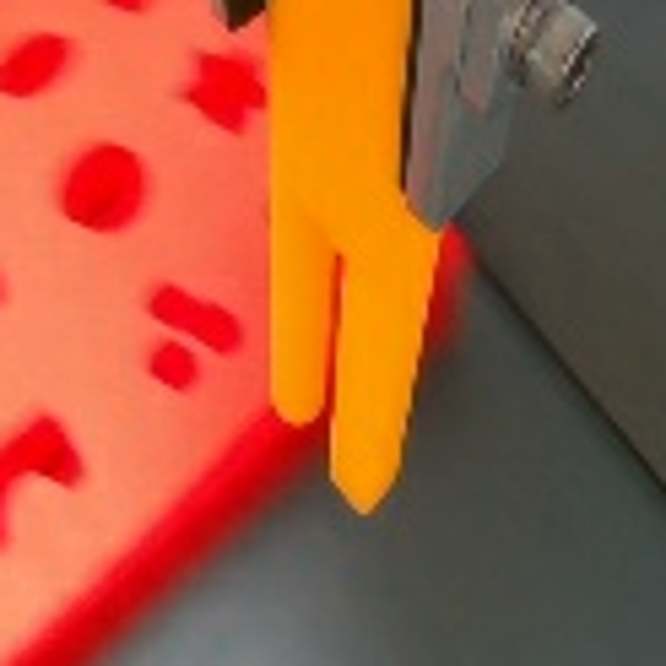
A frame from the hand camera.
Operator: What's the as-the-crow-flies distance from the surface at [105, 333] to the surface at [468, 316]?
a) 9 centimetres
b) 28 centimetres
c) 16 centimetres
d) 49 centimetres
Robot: c)
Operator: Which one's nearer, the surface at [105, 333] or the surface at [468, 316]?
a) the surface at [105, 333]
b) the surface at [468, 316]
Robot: a)
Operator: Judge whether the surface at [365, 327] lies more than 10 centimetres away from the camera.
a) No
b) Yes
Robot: b)
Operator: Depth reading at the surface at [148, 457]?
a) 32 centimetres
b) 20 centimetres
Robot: a)
